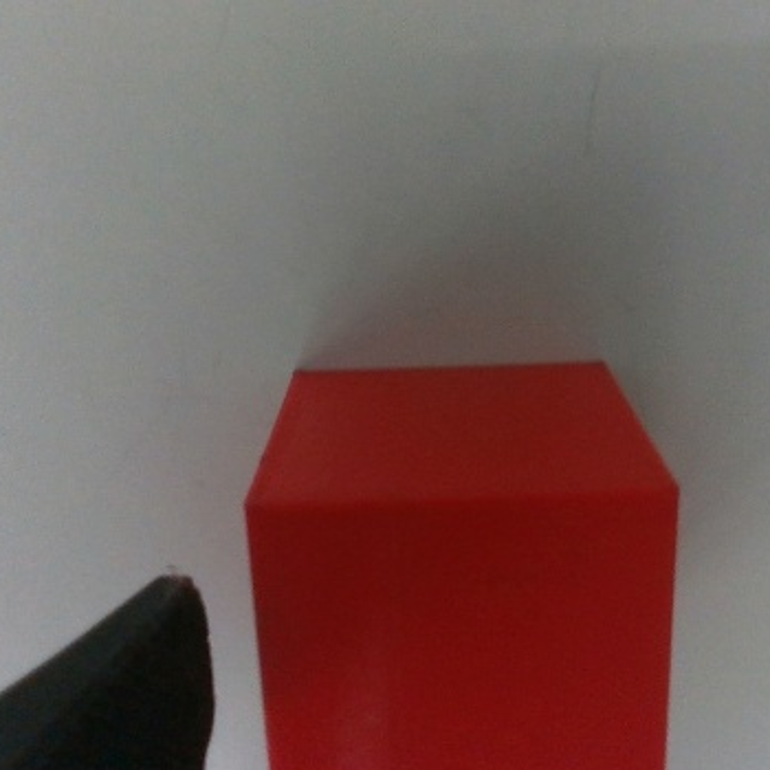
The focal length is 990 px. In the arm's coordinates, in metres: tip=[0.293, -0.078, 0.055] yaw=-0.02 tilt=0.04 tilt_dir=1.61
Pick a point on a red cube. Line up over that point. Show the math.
Red cube: at (458, 577)
Going straight down, the gripper lands at: (514, 651)
Offset right in the picture ≈ -0.007 m
Offset up in the picture ≈ 0.011 m
Picture right, in the arm's axes = (cos(yaw), sin(yaw)) = (cos(-0.02), sin(-0.02)) = (1.000, -0.020)
Picture up, in the arm's axes = (-sin(yaw), cos(yaw)) = (0.020, 1.000)
Move = offset right · picture right + offset up · picture up = -0.007 · (1.000, -0.020) + 0.011 · (0.020, 1.000) = (-0.007, 0.011) m
Target = tip + move = (0.293, -0.078) + (-0.007, 0.011) = (0.286, -0.067) m
Distance to move = √((-0.007)² + 0.011²) = 0.013 m
Lined up to begin with (within 0.02 m)? 0.013 < 0.02, so yes
